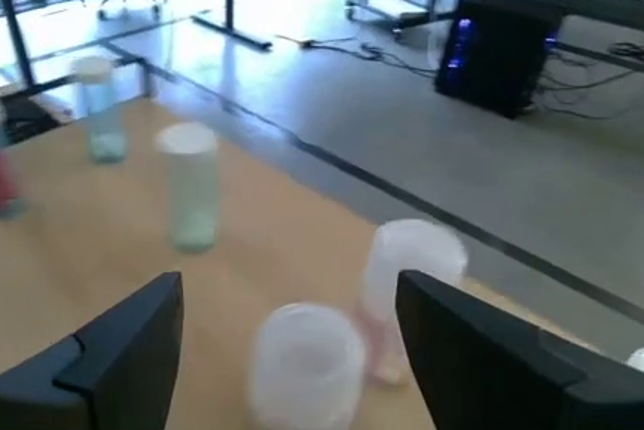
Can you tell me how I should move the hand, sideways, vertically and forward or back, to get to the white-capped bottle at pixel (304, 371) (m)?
0.003 to the right, 0.033 down, 0.014 forward

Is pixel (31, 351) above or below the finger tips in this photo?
below

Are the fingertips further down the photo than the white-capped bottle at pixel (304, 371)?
no

